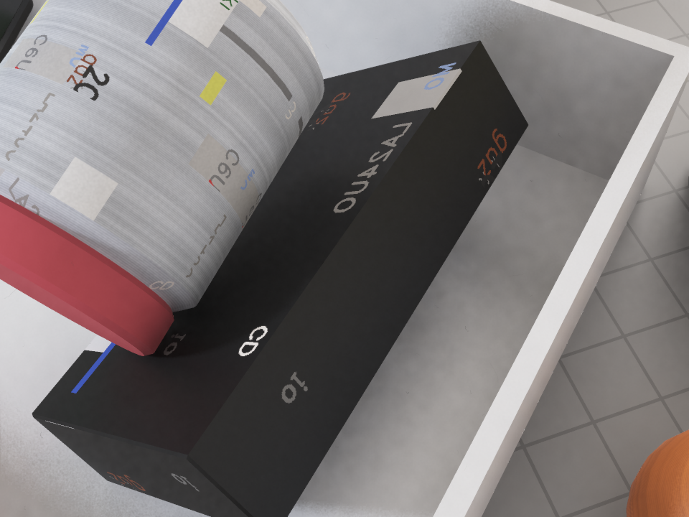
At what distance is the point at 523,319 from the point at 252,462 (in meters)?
0.140

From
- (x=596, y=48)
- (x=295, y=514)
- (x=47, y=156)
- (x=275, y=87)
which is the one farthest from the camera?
(x=596, y=48)

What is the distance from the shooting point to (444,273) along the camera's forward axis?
0.345 m

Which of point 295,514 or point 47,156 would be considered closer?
point 47,156

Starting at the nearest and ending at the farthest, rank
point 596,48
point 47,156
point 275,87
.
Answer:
point 47,156
point 275,87
point 596,48

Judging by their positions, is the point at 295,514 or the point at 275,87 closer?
the point at 275,87

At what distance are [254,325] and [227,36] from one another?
7.8 centimetres

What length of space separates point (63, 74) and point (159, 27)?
2.7 centimetres

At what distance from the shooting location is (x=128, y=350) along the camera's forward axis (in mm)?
277

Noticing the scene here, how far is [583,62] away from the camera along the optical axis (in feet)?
1.082

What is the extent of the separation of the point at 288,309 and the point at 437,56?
0.118m

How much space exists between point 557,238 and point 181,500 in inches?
7.12

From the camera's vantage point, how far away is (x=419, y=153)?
0.904 feet

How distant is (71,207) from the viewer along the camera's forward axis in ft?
0.711

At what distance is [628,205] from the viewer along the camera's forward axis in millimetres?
310

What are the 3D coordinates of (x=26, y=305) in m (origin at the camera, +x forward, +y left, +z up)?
(0.341, 0.123, -0.018)

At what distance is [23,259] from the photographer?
0.707 feet

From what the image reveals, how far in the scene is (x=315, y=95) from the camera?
266 millimetres

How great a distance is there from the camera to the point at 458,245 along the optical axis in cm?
35.2

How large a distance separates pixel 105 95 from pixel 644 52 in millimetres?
191

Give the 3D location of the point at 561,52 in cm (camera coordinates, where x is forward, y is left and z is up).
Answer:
(33.2, -8.1, 7.7)

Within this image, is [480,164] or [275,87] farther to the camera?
[480,164]

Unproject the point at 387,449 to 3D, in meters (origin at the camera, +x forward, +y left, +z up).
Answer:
(0.305, -0.015, -0.066)
